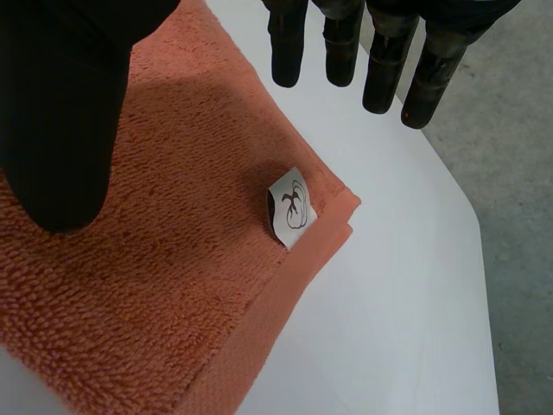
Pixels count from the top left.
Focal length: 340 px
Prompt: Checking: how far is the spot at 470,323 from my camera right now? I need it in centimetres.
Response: 35.0 centimeters

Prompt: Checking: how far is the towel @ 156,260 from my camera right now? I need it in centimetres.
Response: 11.8 centimeters

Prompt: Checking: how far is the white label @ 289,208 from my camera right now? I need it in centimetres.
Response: 17.9 centimeters

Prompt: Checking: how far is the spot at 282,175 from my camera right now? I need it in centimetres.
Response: 19.9 centimeters

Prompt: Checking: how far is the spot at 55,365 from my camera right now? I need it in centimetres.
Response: 8.4 centimeters

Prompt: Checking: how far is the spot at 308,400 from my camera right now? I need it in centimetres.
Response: 15.3 centimeters

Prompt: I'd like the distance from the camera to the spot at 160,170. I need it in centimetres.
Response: 13.9 centimeters

